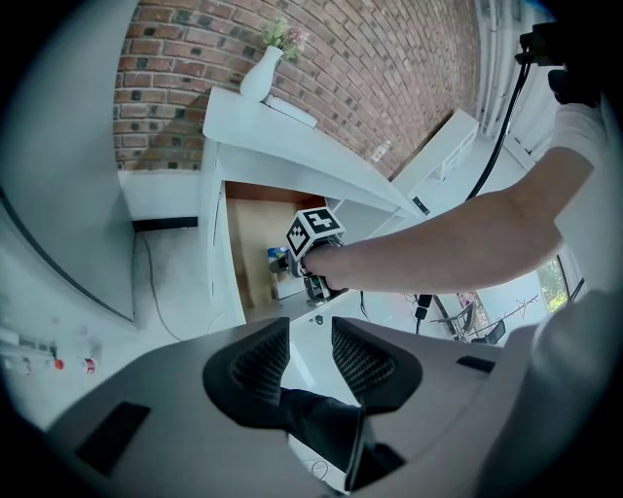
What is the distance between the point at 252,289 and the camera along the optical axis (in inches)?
13.36

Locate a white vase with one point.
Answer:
(260,73)

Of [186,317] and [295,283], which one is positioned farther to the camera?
[186,317]

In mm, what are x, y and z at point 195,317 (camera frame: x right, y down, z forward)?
(-563, 345, 553)

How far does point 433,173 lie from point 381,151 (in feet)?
5.10

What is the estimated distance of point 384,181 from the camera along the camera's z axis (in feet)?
2.93

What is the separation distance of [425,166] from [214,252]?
199.1cm

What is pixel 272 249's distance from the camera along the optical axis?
37.6 centimetres

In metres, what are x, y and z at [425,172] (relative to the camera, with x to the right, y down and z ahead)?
(1.257, -0.817, 1.296)

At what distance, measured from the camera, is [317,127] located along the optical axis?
732 millimetres

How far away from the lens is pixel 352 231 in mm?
1010

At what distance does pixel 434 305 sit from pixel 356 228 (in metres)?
2.80

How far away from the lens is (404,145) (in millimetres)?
1196

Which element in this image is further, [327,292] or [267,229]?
[267,229]

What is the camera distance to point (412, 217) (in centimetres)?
91.1

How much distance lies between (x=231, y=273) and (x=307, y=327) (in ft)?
2.57

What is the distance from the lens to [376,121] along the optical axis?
83.3cm

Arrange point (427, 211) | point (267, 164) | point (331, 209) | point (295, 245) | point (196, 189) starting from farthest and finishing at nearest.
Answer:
point (427, 211) → point (196, 189) → point (331, 209) → point (295, 245) → point (267, 164)

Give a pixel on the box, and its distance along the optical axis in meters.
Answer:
[283,276], 0.378 meters
